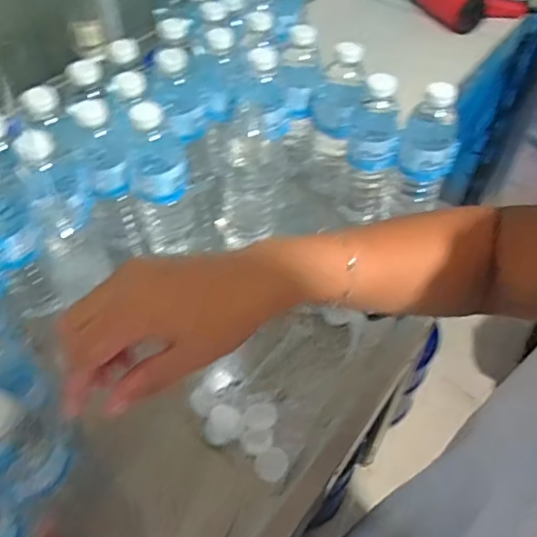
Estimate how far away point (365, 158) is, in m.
0.638
